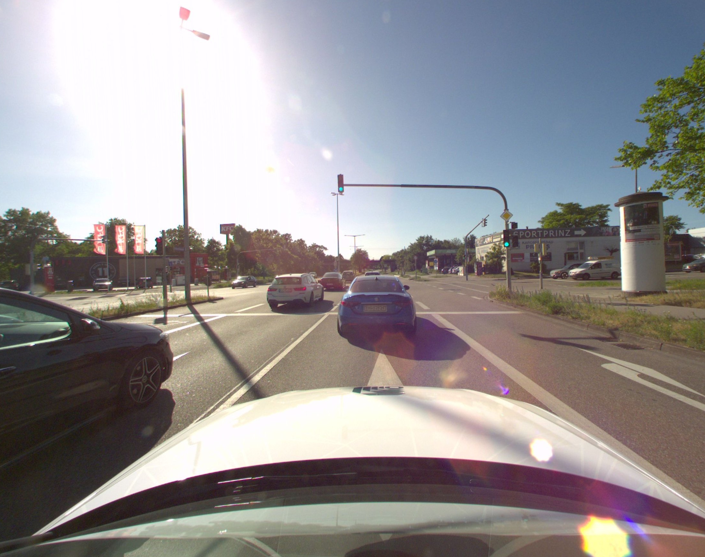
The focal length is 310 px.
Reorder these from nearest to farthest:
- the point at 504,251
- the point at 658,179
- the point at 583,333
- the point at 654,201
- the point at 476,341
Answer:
the point at 476,341
the point at 583,333
the point at 654,201
the point at 658,179
the point at 504,251

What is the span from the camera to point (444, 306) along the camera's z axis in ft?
41.6

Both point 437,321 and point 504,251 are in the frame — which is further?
point 504,251

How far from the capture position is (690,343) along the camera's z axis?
5.18 metres

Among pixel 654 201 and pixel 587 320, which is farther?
pixel 654 201

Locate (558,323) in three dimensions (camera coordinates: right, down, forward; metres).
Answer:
(5.76, 1.24, 8.39)

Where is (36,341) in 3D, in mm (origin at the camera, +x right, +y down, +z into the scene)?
(-2535, 492, 2715)

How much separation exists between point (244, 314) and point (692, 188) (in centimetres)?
2261

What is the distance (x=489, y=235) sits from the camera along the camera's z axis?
5109cm

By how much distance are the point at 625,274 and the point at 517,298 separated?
15.9 feet

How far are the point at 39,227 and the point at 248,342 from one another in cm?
9483

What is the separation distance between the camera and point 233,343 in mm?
6959

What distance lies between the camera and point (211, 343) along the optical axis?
7.13 meters

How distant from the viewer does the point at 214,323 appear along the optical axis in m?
9.85

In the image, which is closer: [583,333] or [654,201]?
[583,333]

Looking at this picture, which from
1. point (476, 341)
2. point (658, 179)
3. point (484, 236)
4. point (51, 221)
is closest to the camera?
point (476, 341)

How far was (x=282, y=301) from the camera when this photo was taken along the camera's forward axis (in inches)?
489

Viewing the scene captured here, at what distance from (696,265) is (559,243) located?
14.7 metres

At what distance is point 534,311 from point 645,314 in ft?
9.81

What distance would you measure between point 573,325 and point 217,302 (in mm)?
15840

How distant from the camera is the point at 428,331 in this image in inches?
305

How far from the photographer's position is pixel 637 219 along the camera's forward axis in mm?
11584

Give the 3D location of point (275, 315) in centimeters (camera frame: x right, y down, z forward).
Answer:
(-267, 128, 1118)
